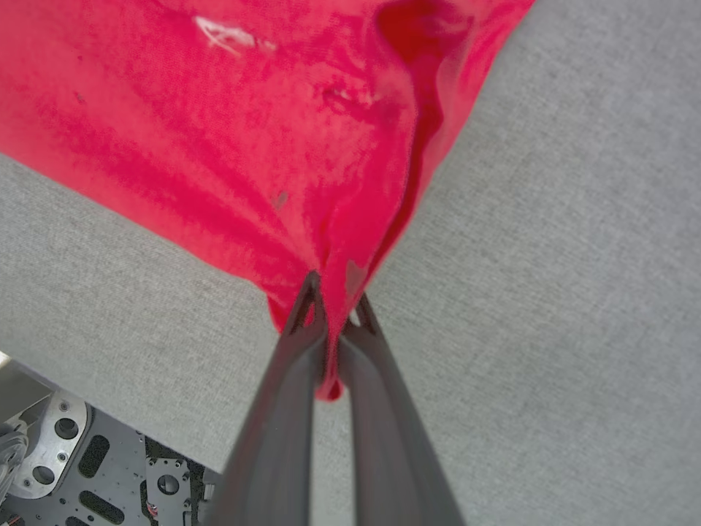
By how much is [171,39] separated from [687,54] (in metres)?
0.20

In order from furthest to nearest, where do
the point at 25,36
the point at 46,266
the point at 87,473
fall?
the point at 87,473 → the point at 46,266 → the point at 25,36

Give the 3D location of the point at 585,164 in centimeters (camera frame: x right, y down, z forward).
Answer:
(9.1, -3.9, 14.2)

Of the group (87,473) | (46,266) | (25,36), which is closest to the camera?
(25,36)

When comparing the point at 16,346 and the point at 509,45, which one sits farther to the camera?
the point at 16,346

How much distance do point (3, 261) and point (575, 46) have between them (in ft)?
0.85

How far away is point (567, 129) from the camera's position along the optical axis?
14.0cm

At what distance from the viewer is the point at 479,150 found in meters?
0.14

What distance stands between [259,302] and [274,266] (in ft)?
0.06

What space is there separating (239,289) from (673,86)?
0.19m

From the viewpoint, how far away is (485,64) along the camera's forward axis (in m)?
0.13

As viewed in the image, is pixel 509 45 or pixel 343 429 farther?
pixel 343 429

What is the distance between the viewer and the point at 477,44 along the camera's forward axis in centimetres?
12.8

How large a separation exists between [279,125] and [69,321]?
0.13 metres

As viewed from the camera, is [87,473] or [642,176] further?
[87,473]

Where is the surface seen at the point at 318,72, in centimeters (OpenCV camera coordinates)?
(-1.2, -7.0, 12.9)

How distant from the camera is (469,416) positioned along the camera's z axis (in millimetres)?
162

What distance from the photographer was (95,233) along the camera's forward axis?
0.14 m

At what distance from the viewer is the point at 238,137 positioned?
5.30 inches

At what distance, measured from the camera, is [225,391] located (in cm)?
16.0

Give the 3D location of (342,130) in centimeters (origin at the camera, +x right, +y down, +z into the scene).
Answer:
(-0.3, -4.9, 13.1)

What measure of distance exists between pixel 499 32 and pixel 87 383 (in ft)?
0.77

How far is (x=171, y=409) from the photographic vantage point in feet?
0.55
